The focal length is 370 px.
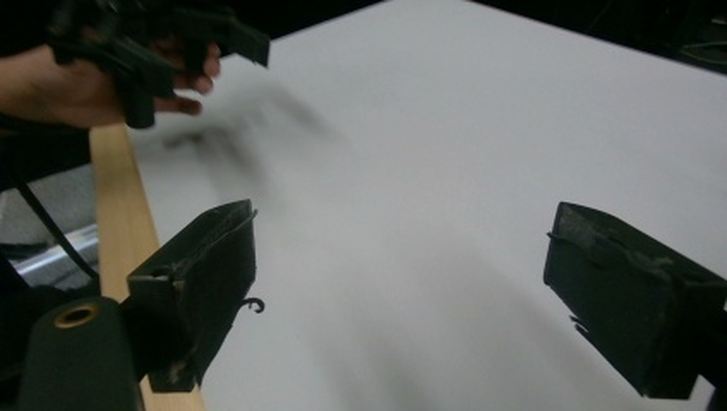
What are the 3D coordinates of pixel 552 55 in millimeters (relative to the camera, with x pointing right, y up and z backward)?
(211, 165, -410)

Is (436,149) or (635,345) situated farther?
(436,149)

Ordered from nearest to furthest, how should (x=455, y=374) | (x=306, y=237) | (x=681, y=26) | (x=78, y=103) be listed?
(x=455, y=374), (x=306, y=237), (x=78, y=103), (x=681, y=26)

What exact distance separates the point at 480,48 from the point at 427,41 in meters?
0.069

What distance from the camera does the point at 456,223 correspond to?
0.260m

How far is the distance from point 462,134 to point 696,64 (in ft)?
5.751

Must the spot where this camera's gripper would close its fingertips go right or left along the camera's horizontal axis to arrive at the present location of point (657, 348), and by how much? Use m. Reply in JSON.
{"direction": "right", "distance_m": 0.042}

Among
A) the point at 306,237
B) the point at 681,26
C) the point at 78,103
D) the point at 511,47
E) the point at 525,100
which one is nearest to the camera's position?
the point at 306,237

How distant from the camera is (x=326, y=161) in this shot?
0.327 meters

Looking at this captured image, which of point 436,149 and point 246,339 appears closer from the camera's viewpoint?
point 246,339

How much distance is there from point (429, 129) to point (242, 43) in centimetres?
17.4

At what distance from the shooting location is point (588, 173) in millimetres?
277

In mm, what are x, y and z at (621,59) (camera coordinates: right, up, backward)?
(271, 153, -386)

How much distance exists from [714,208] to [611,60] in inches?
8.41

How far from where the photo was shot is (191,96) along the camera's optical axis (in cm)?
44.3

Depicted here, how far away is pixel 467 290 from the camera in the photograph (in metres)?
0.224

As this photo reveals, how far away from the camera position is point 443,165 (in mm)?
305

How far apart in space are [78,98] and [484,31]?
446 millimetres

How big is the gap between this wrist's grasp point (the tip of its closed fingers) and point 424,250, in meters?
0.141

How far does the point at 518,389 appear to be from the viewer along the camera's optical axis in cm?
18.2

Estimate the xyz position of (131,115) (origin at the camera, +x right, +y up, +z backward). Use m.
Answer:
(-0.201, 0.078, -0.322)

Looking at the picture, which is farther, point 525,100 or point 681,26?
point 681,26

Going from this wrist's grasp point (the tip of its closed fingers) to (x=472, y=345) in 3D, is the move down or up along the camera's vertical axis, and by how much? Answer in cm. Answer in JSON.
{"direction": "down", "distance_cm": 6.9}

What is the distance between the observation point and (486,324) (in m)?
0.207

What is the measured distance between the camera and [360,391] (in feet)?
0.627

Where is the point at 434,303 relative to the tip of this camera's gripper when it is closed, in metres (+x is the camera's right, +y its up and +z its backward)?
(0.034, -0.052, -0.107)

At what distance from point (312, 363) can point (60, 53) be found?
234mm
